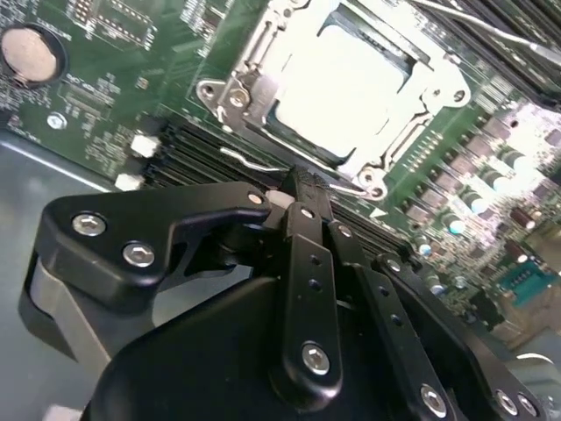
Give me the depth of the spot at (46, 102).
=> about 150 mm
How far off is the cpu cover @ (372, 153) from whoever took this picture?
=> about 158 mm
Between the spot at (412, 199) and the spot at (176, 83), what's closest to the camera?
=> the spot at (176, 83)
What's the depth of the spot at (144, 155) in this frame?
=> about 145 mm
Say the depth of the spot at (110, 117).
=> about 154 mm
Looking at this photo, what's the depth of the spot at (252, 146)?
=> about 160 mm
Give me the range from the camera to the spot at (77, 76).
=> about 145 mm
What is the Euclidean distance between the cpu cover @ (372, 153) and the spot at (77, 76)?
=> about 132 mm
